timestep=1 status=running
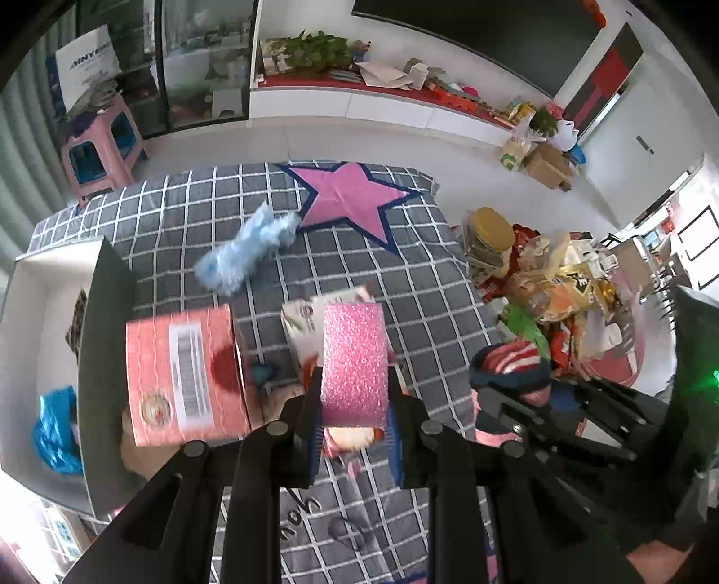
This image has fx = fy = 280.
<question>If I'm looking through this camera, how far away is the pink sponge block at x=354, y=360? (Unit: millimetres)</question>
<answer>It's about 100 millimetres away.</answer>
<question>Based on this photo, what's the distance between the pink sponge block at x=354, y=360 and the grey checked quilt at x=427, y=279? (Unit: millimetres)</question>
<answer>I'd say 301 millimetres.</answer>
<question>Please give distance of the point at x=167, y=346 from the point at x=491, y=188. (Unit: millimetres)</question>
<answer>The distance is about 1930 millimetres.</answer>
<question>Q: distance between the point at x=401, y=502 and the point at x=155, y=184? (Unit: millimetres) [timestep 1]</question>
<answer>About 561 millimetres, straight-line.</answer>
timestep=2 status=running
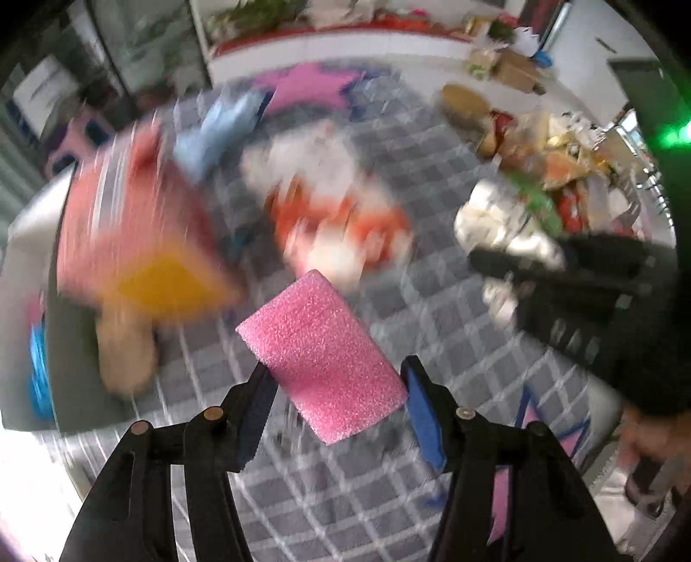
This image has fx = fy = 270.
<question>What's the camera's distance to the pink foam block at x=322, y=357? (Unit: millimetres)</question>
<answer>I'd estimate 100 millimetres.</answer>
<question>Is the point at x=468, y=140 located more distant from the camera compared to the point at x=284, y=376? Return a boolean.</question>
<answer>True</answer>
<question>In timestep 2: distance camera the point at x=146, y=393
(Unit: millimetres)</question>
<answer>The camera is 197 millimetres from the point at x=146, y=393.</answer>
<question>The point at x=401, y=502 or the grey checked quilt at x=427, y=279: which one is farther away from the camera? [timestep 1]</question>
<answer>The grey checked quilt at x=427, y=279, I'd say.</answer>
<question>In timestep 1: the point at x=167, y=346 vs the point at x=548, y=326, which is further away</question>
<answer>Farther: the point at x=548, y=326</answer>
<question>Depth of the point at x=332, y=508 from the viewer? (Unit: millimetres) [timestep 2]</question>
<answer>Around 184 millimetres.</answer>
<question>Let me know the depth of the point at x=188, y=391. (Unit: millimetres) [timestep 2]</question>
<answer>I'd say 203 millimetres.</answer>
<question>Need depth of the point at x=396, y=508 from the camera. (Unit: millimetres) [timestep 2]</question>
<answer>Roughly 184 millimetres.</answer>
